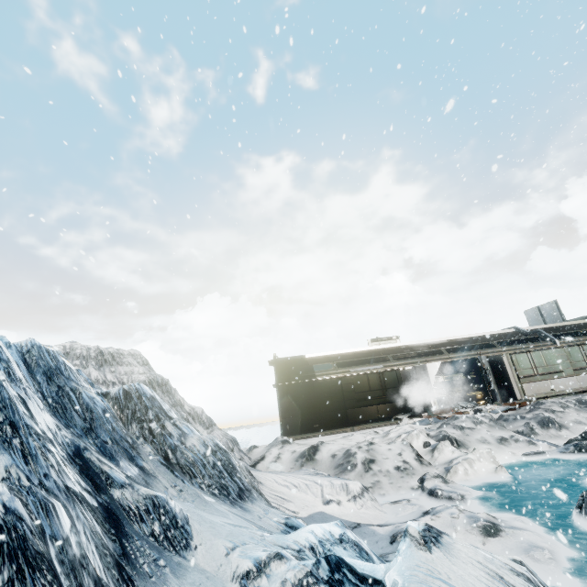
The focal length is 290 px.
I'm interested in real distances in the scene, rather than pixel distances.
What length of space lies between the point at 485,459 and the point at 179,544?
10.0 m

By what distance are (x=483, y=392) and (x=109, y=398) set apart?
89.2 ft

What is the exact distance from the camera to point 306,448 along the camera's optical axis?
39.7 ft

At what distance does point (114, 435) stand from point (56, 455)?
182cm

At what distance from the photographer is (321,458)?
11.2 metres

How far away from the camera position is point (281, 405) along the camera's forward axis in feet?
53.4

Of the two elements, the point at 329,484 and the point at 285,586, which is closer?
the point at 285,586

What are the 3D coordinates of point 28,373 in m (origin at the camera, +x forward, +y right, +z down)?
(5.48, -4.94, 1.50)

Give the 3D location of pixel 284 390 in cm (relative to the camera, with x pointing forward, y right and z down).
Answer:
(1658, -49, 547)

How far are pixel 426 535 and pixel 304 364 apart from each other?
16235 millimetres

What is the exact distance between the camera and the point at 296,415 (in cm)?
1616

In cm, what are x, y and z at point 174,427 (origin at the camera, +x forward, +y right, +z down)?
(656, -265, 300)

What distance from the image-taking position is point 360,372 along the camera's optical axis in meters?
17.2

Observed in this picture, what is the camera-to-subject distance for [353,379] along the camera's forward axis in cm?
1702

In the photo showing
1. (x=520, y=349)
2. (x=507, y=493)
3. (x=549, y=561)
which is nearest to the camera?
(x=549, y=561)

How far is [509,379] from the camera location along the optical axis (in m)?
17.7

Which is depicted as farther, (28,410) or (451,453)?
(451,453)

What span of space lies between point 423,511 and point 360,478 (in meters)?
2.60

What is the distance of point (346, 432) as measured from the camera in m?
15.3

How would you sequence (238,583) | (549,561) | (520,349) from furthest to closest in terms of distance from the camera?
(520,349), (549,561), (238,583)

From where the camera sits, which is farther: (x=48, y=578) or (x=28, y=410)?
(x=28, y=410)

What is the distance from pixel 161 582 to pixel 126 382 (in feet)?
26.5

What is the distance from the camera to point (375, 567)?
132 inches
